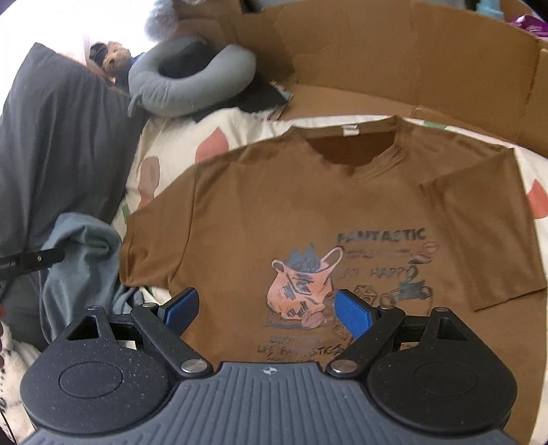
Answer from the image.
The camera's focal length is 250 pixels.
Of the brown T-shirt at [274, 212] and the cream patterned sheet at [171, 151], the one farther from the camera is the cream patterned sheet.
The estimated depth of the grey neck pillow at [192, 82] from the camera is 42.3 centimetres.
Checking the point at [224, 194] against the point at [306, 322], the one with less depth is the point at [306, 322].
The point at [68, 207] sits 44.8 centimetres from the camera.
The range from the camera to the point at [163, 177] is 47.6 centimetres.
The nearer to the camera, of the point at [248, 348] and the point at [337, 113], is the point at [248, 348].
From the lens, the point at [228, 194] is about 41.6 centimetres away.
